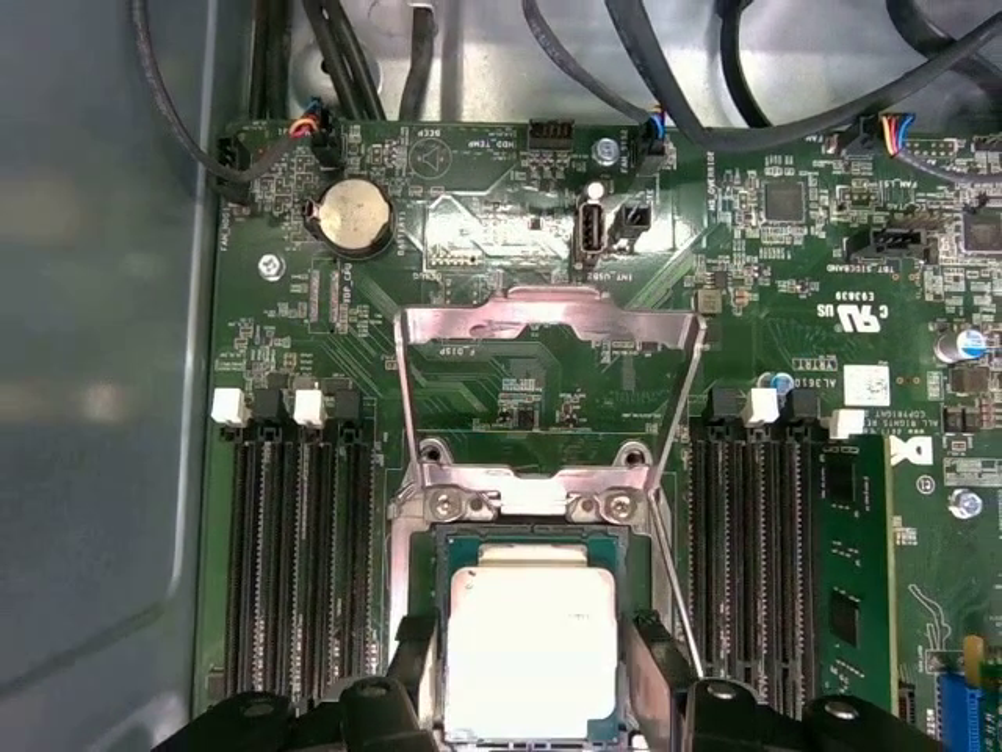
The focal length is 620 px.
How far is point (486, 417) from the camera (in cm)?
17.2
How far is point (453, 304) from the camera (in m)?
0.175
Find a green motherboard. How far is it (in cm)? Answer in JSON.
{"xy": [839, 560], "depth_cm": 15.5}
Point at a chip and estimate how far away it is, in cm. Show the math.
Pixel: (785, 196)
Edge pixels: (764, 202), (803, 202)
Apparent span = 803 - 764 = 39 px
Physical span ≈ 1.1 cm
Depth = focal length · physical span / apparent span = 620 · 1.1 / 39 = 17.5 cm
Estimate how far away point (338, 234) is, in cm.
17.0
